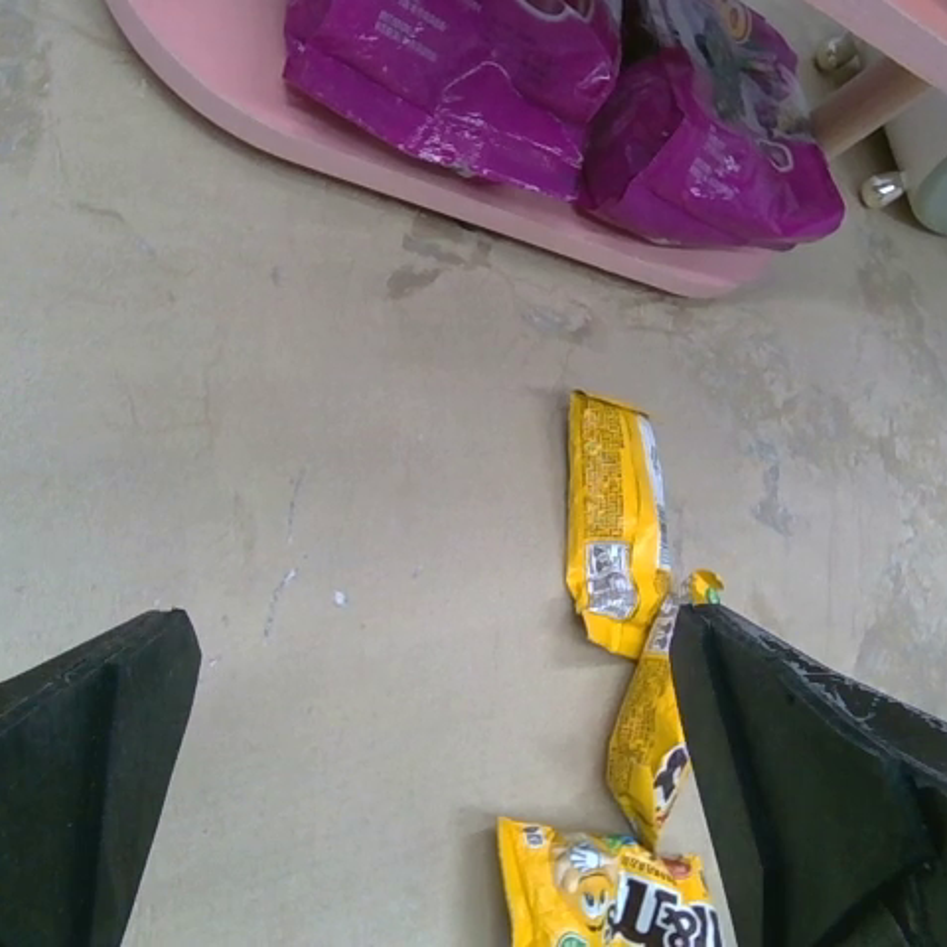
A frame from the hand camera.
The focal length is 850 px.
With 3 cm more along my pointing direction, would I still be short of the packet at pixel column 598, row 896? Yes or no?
No

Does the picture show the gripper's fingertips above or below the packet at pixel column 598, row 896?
Above

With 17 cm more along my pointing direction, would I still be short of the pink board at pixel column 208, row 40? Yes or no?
Yes

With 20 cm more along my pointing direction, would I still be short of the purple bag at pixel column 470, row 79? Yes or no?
Yes

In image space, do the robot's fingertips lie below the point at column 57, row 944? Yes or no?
No

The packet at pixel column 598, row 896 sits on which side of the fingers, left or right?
right

